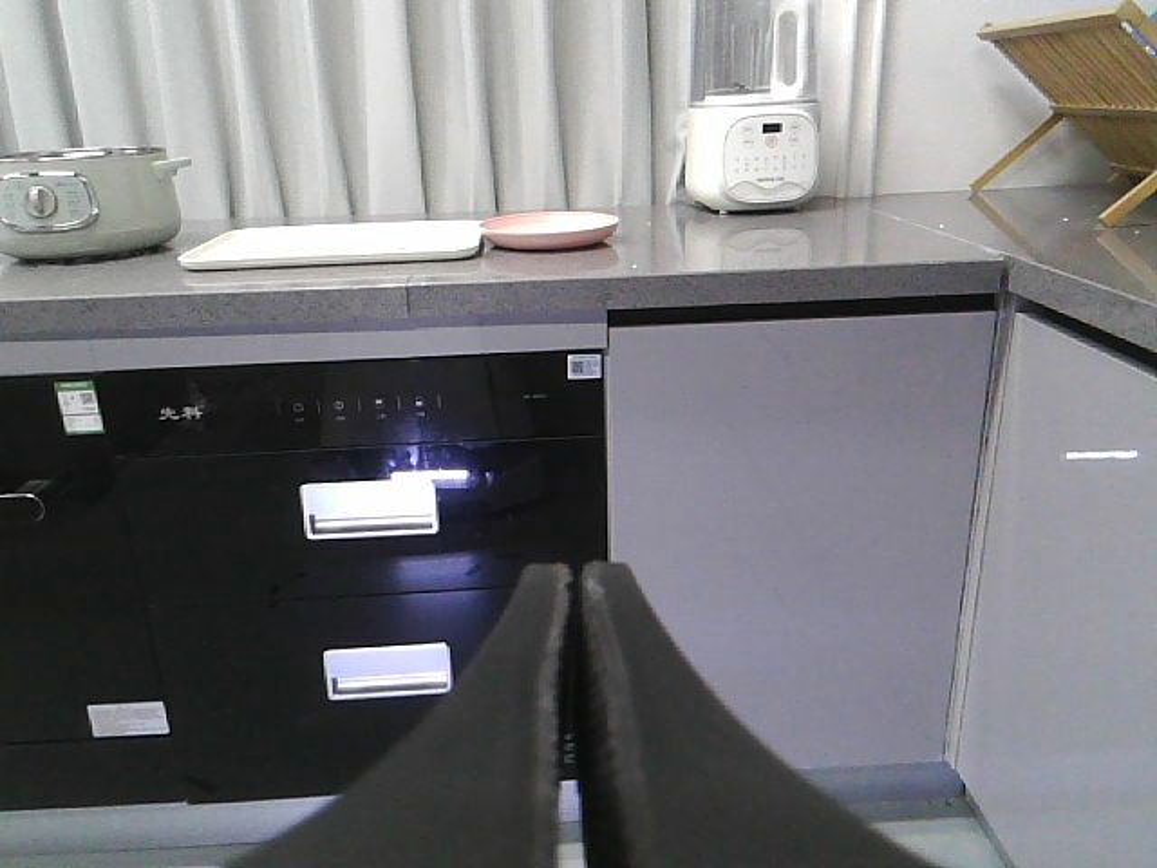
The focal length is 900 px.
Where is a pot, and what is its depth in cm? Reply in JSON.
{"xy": [75, 203], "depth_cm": 116.0}
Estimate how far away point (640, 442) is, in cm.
108.6
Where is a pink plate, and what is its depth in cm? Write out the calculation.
Location: (536, 230)
Opposite edges: (483, 231), (613, 231)
Size in the image = 613 - 483 = 130 px
Real size ≈ 18.1 cm
Depth = focal length * real size / size in the image = 900 * 18.1 / 130 = 125.3 cm
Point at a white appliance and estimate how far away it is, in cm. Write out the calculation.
Location: (752, 118)
Opposite edges: (691, 105), (818, 105)
Size in the image = 818 - 691 = 127 px
Real size ≈ 20.2 cm
Depth = focal length * real size / size in the image = 900 * 20.2 / 127 = 143.1 cm
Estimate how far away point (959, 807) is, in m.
1.321
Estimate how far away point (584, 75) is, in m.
1.515
